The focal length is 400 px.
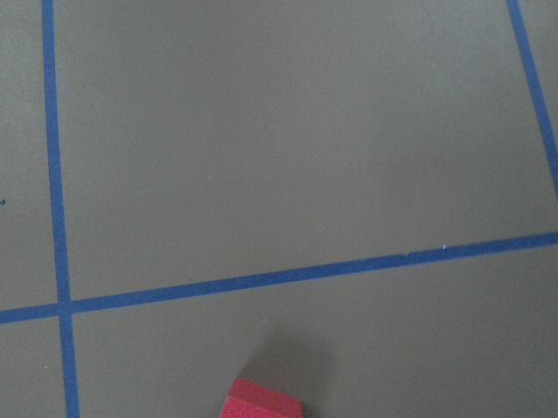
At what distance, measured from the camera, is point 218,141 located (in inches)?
13.16

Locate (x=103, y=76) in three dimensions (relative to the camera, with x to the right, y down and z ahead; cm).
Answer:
(-15.0, -11.5, 34.5)

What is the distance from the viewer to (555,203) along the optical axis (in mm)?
323

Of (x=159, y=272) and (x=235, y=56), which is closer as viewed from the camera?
(x=159, y=272)

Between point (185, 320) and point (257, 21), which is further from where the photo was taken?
point (257, 21)

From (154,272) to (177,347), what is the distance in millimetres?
61

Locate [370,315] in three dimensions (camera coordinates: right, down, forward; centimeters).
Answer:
(7.0, 8.1, 31.2)

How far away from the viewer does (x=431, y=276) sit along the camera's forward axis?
1.036ft

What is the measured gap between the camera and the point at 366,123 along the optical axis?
1.098ft

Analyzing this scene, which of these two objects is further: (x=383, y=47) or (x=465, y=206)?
(x=383, y=47)

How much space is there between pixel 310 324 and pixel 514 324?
15.6cm

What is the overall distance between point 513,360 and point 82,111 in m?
0.397

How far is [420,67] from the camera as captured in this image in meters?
0.341

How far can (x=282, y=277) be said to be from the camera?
31.7 centimetres

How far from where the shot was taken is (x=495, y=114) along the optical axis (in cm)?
33.4

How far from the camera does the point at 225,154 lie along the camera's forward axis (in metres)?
0.333

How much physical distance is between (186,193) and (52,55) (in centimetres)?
17.0

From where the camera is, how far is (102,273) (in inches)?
12.59

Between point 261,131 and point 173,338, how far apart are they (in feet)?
0.588

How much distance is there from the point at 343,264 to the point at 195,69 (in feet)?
0.672

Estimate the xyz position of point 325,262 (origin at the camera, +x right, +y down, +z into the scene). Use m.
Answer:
(0.037, 0.041, 0.318)
